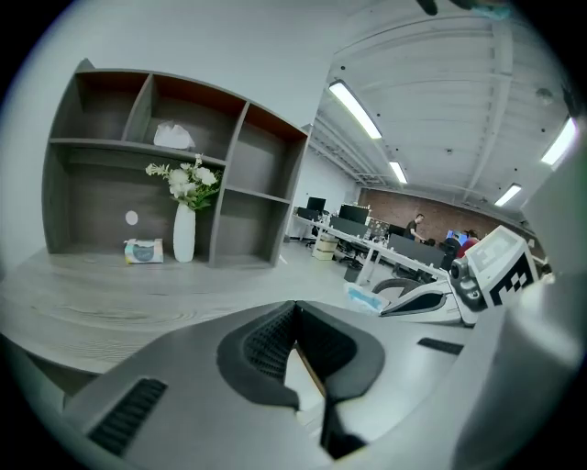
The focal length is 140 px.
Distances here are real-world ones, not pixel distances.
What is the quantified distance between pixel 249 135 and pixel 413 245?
2.20 m

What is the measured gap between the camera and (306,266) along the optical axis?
251.9 centimetres

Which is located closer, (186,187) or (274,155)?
(186,187)

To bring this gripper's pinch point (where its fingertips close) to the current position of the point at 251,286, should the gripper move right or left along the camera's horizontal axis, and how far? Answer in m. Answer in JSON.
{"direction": "left", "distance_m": 0.137}

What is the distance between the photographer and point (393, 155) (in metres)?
2.69

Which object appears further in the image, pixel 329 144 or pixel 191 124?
pixel 329 144

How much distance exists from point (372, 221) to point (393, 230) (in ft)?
9.09

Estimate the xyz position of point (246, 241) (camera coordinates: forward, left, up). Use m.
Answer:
(0.585, 0.211, -0.029)

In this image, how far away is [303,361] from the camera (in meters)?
0.31

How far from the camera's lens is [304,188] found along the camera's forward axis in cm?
373.6

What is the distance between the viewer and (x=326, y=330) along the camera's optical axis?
0.216 feet

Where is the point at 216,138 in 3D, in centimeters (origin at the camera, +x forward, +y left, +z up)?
(38.4, 26.8, 33.6)

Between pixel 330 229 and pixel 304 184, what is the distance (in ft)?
5.60

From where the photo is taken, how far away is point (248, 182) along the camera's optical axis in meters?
0.51

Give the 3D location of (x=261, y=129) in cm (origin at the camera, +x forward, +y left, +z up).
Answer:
(46.3, 12.9, 41.7)

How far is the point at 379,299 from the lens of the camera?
18.5 centimetres

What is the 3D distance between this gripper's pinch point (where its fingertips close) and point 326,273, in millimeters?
2499

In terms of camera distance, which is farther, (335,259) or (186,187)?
(335,259)

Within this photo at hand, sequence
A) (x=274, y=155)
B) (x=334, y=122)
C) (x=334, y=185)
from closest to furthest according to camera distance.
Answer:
(x=274, y=155)
(x=334, y=122)
(x=334, y=185)

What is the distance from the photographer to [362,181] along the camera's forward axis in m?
4.63

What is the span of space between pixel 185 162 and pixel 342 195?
494.5 cm

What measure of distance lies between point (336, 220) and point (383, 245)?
3.321 feet

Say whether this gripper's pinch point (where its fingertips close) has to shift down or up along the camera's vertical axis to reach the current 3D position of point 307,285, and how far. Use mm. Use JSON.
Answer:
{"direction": "down", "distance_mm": 130}

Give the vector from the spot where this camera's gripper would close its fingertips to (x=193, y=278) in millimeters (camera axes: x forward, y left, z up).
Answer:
(226, 295, -71)

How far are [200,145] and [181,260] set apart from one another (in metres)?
0.39

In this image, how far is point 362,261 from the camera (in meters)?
3.47

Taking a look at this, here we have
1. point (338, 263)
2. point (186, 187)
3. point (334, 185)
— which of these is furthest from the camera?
point (334, 185)
